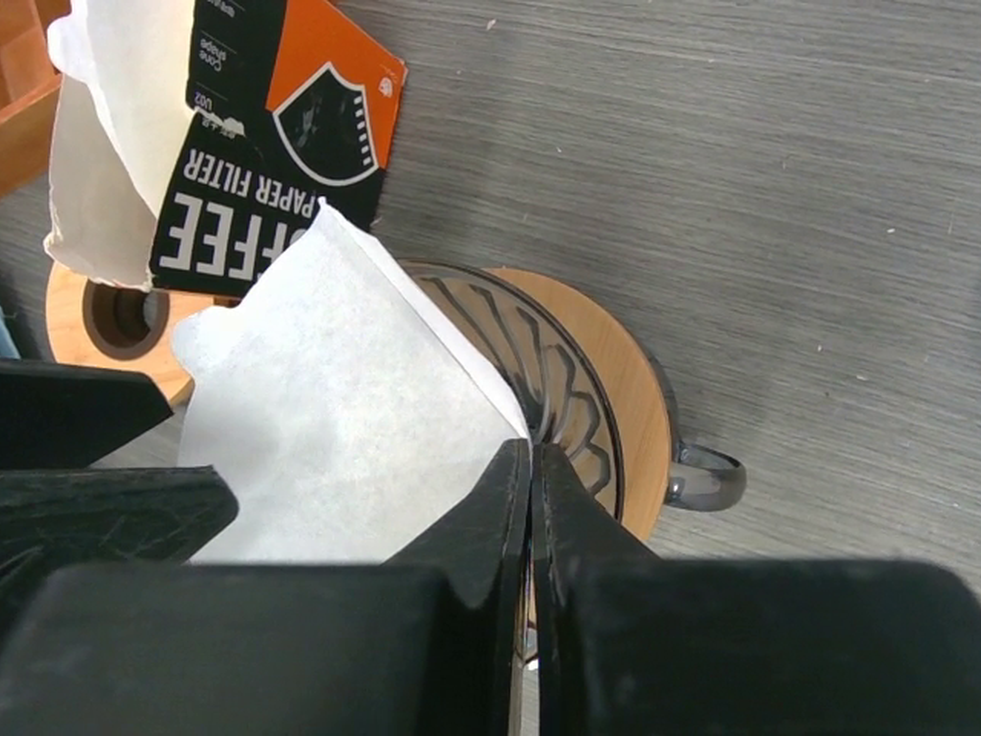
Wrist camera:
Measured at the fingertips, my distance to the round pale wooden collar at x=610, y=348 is 7 cm.
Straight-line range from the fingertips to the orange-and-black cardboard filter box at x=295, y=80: 21 cm.
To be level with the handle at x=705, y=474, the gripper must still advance 4 cm.
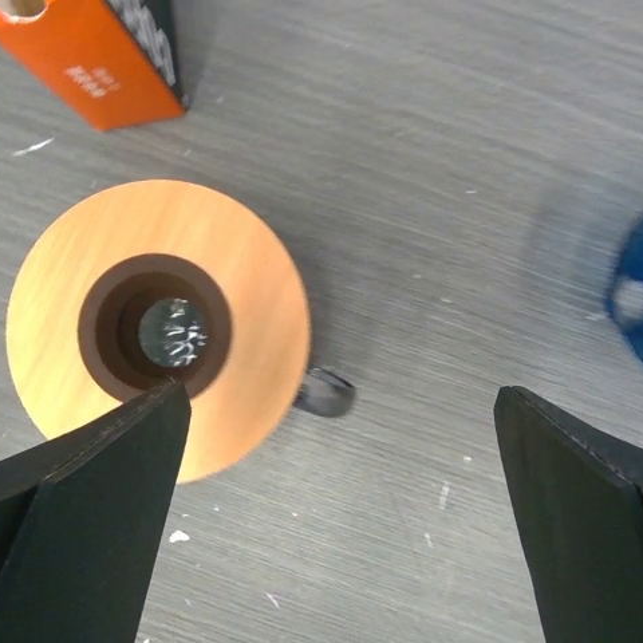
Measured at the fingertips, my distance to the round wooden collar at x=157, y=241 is 12 cm.
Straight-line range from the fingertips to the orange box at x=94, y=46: 20 cm.
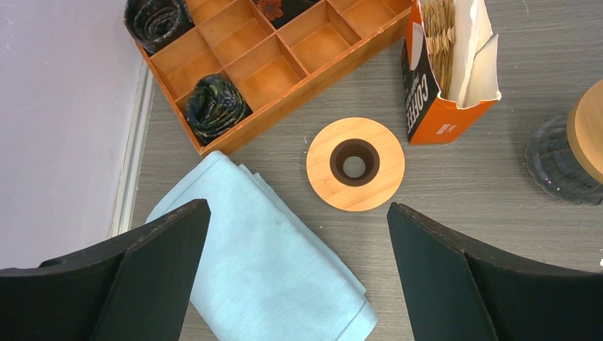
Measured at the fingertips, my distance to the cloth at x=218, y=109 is 27 cm.
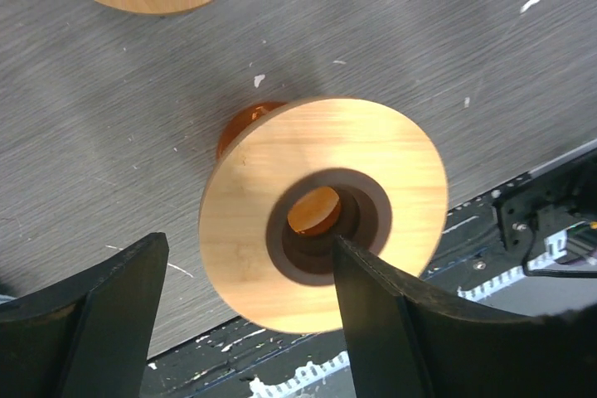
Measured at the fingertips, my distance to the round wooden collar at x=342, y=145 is 6 cm.
